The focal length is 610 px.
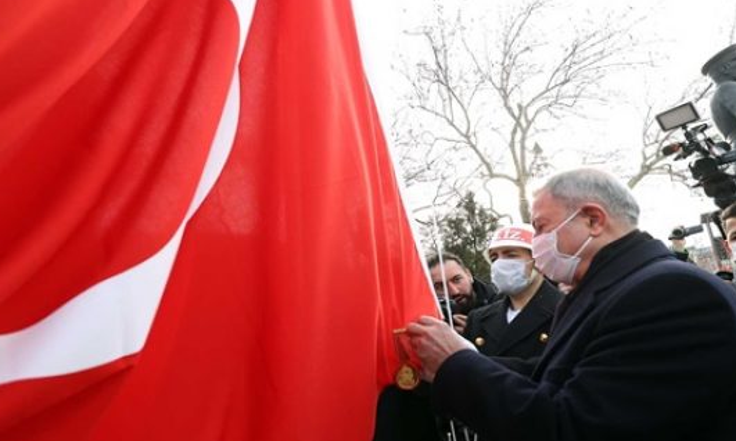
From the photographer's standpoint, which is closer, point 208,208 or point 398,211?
point 208,208

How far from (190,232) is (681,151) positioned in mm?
5167

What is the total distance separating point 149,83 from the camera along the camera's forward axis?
148 centimetres

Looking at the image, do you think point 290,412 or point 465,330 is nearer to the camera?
point 290,412

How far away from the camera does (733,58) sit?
6572mm

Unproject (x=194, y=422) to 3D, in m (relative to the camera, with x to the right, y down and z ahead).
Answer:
(-0.38, 0.44, 1.36)

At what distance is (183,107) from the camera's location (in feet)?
4.91

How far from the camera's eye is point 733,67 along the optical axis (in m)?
6.52

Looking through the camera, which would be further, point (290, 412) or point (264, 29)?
point (264, 29)

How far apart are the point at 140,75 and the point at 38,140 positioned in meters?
0.28

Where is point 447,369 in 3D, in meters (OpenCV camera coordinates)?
(0.21, 0.40, 1.65)

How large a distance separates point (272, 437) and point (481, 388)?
0.54 meters

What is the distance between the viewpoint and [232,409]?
55.6 inches

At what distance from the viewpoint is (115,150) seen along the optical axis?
1.39 meters

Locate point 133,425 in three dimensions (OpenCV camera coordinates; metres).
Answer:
(-0.50, 0.44, 1.33)

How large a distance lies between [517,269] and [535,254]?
1213 mm

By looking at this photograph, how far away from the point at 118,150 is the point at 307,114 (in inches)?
18.6

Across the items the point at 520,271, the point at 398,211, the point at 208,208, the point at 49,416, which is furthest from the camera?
the point at 520,271

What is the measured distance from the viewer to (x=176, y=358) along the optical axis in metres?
1.40

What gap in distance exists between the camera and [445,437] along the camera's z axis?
2.17 metres

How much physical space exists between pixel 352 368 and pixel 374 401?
107 millimetres

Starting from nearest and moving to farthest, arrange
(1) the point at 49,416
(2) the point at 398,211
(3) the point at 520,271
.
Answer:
(1) the point at 49,416, (2) the point at 398,211, (3) the point at 520,271

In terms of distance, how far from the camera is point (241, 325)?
1.47 meters
